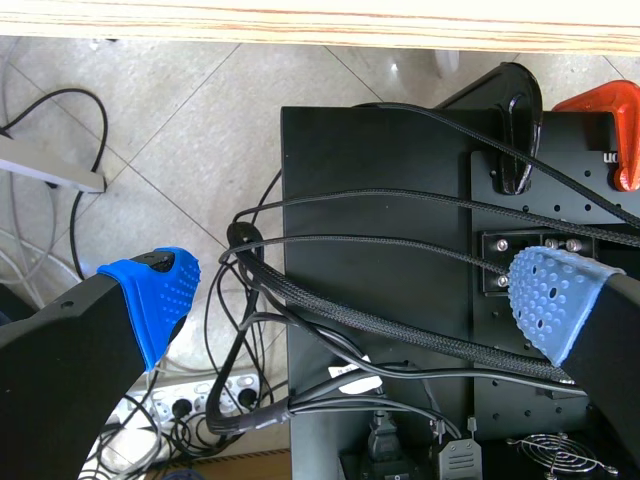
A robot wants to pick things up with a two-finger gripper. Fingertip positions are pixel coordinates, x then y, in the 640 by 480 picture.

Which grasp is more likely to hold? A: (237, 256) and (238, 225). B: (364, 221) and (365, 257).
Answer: B

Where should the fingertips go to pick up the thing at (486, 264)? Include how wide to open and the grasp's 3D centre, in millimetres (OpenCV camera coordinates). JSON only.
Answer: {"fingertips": [[359, 257], [362, 219]], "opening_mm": 26, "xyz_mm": [26, -7, 266]}

